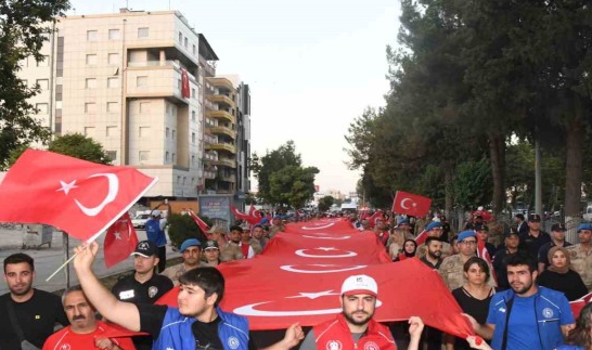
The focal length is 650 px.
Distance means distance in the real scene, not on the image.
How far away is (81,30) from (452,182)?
47.2 meters

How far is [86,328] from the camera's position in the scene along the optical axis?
3.94 metres

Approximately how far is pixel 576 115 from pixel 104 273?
14652mm

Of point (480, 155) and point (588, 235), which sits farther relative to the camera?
point (480, 155)

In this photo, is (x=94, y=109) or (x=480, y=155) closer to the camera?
(x=480, y=155)

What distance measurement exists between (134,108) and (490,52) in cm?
5644

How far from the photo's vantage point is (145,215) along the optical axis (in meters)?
51.7

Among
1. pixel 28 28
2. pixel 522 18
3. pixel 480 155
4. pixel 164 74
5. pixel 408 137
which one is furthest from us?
pixel 164 74

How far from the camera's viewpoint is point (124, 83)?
6979 cm

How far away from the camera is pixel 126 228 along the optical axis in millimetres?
6257

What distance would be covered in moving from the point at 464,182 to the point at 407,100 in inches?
423

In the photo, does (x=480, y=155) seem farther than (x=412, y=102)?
Yes

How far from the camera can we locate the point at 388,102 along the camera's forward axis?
4025 centimetres

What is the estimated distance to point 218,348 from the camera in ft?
11.5

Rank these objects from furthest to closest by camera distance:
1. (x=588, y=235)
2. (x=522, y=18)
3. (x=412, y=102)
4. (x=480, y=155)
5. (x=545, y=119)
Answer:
(x=480, y=155) → (x=412, y=102) → (x=545, y=119) → (x=522, y=18) → (x=588, y=235)

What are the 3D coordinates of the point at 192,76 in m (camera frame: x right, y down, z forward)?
(-12.05, -11.48, 76.30)

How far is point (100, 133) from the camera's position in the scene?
70168 millimetres

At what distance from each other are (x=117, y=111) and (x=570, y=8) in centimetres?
5982

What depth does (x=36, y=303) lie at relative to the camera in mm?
4491

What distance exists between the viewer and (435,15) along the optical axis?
2249 centimetres

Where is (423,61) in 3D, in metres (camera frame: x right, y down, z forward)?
(4.38, -3.91, 22.44)

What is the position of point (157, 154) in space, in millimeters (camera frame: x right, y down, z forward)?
(-14670, -2185, 69597)

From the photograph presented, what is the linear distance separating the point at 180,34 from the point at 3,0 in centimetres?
6051
